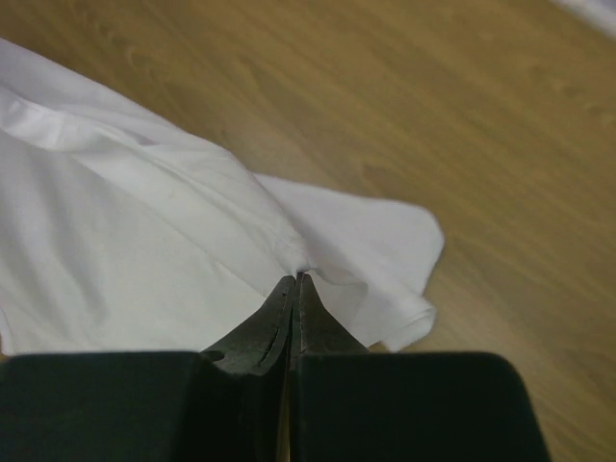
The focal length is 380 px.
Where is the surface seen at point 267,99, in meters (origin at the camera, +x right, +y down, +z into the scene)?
(-0.045, -0.141, 0.400)

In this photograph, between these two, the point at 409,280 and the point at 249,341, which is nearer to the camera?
the point at 249,341

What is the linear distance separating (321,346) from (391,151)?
1.042 feet

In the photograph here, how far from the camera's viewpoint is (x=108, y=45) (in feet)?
1.457

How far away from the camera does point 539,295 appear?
0.332 metres

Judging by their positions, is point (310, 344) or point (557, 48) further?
point (557, 48)

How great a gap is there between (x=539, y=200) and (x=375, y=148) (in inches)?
6.13

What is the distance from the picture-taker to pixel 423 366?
0.108 feet

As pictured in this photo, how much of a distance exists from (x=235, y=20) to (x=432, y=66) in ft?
0.721

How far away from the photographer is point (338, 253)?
36.1cm

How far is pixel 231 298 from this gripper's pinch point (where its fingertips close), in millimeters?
234

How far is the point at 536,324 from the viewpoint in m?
0.330

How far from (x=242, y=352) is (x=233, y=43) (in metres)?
0.416

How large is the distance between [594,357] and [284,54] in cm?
40.7

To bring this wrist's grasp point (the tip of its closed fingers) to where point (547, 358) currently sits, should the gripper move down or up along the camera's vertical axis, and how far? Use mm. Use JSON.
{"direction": "down", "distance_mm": 89}

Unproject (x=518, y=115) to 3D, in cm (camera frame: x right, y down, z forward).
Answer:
(19.5, -11.1, 35.2)

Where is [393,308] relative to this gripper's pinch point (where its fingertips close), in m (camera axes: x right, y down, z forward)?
(0.081, 0.049, 0.196)

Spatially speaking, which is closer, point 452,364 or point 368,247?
point 452,364

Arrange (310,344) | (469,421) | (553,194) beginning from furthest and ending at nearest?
(553,194) > (310,344) > (469,421)

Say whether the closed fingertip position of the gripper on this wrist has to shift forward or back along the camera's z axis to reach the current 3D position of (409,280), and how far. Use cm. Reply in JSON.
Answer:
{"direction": "forward", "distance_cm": 20.0}

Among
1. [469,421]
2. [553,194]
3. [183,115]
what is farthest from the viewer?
[183,115]

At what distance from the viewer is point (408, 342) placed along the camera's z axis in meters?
0.340

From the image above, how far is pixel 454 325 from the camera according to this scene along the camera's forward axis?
0.342m

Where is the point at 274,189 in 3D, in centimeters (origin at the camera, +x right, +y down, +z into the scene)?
(-3.5, -4.5, 38.4)

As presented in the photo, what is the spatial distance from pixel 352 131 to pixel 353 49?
8.8 centimetres

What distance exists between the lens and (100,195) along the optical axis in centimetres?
39.0

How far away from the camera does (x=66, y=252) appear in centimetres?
38.3
